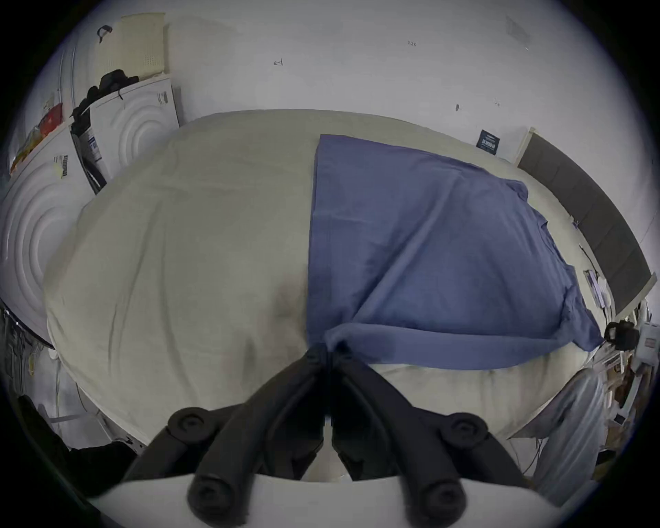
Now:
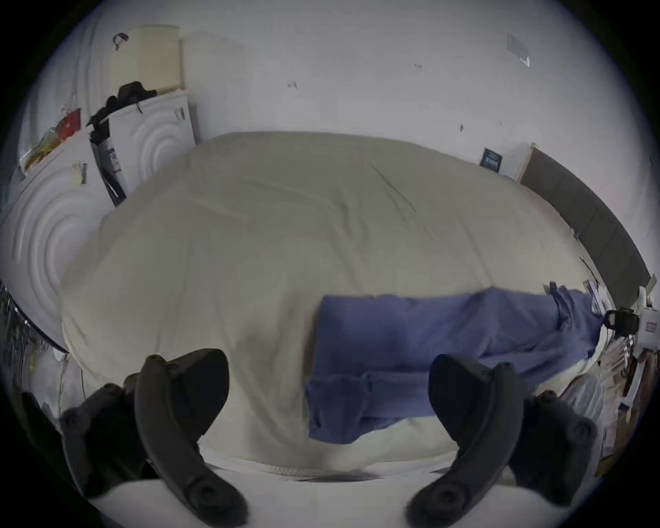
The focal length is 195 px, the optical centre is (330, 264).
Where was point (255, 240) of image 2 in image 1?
[216, 213]
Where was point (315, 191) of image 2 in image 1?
[292, 161]
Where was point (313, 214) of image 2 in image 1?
[285, 183]
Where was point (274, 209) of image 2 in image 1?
[242, 180]
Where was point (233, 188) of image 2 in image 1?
[205, 163]
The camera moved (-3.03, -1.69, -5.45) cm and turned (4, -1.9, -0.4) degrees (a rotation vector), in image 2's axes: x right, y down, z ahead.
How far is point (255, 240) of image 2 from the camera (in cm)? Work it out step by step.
In image 1: (216, 213)
Lens distortion: too large to triangulate
Estimated depth ≈ 30.5 cm
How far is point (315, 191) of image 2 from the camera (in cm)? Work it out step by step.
In image 1: (292, 161)
Lens distortion: too large to triangulate
Estimated depth ≈ 42.3 cm
